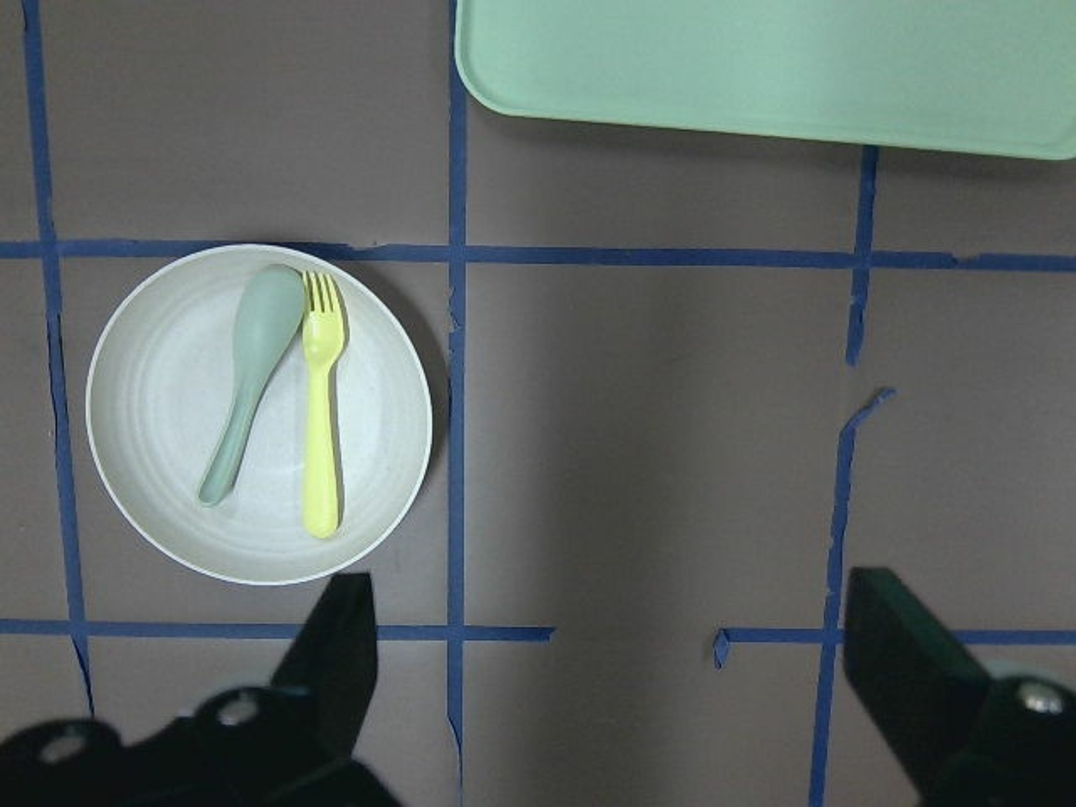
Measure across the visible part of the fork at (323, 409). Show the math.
Actual size ≈ 15.8 cm
Edges: (323, 273), (323, 537)
Size in the image = 537 - 273 = 264 px
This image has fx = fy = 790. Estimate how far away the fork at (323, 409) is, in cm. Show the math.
Distance from the camera = focal length * actual size / size in the image = 790 * 15.8 / 264 = 47.3 cm
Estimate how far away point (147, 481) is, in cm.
47.5
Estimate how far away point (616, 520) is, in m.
0.489
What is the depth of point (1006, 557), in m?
0.495
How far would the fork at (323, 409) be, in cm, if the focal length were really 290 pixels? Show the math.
Distance from the camera = focal length * actual size / size in the image = 290 * 15.8 / 264 = 17.4 cm
